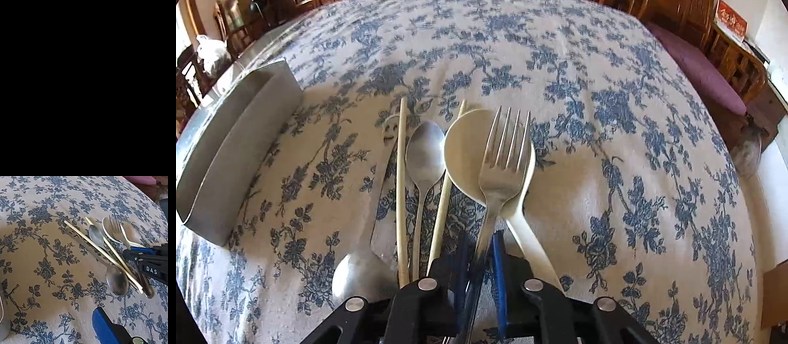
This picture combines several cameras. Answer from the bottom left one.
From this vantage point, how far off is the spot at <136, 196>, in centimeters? approximately 49.8 centimeters
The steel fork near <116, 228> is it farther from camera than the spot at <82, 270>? yes
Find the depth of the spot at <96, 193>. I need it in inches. approximately 17.1 inches
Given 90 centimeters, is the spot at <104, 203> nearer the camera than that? yes
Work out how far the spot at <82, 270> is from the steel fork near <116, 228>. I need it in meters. approximately 0.133 meters
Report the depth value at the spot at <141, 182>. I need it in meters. approximately 1.027 meters
